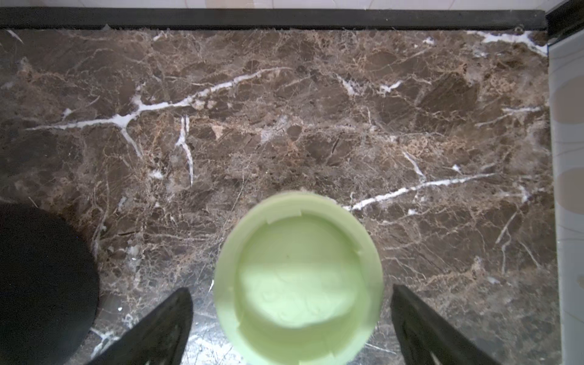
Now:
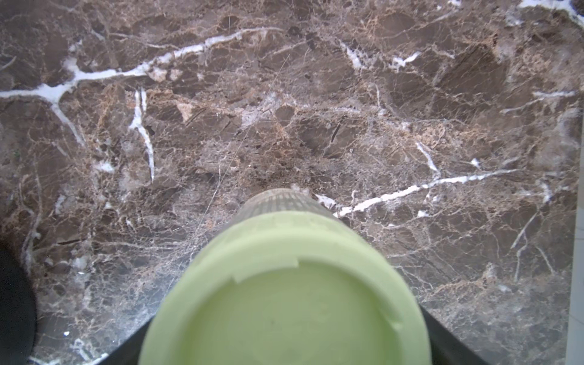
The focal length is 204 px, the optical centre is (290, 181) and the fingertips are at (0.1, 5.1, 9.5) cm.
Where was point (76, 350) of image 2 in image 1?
[126, 323]
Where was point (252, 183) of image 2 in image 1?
[268, 187]
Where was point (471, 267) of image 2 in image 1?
[460, 260]
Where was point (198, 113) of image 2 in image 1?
[227, 133]
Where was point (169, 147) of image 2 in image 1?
[205, 159]
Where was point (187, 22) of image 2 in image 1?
[221, 66]
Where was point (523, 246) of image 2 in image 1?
[507, 241]
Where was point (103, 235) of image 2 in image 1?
[152, 228]
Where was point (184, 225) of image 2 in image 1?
[214, 220]
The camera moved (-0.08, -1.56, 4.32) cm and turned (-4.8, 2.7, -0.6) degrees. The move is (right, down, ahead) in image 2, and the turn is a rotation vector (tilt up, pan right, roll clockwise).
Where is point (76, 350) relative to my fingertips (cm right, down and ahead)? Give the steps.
Same point in image 1: (126, 323)
Lens distortion: small
Without the rotation = (126, 323) rotated by (4.8, -2.7, 0.6) degrees = (118, 302)
Disparity in y = 302 - 350 = -48 px
Pixels from centre = 302 - 181 = 121 px
Depth = (focal length * move down - pixels from centre * move ahead) / disparity = (204 * (-1.56) - 121 * 4.32) / (-48) = (-318.24 - 522.72) / (-48) = -840.96 / (-48) = 17.5 cm
Right of the camera ≈ -18.4 cm
Down from the camera ≈ 13.5 cm
Offset = (right, down, depth) - fingertips = (-18.4, 13.5, 17.5) - (0.1, 5.1, 9.5) = (-18.5, 8.4, 8.0) cm
If I closed now, would that point be between the fingertips? no
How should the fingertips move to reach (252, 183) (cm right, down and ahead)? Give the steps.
Same point in image 1: (268, 187)
Lens distortion: small, but non-square pixels can throw off triangulation
Depth by eye ≈ 18.4 cm
Right of the camera = (x - centre x) * depth / focal length = (252 - 290) * 18.4 / 204 = -3.4 cm
Down from the camera = (y - centre y) * depth / focal length = (183 - 181) * 18.4 / 204 = 0.2 cm
Offset = (right, down, depth) - fingertips = (-3.4, 0.2, 18.4) - (0.1, 5.1, 9.5) = (-3.5, -4.9, 8.9) cm
If I closed now, would that point be between the fingertips? no
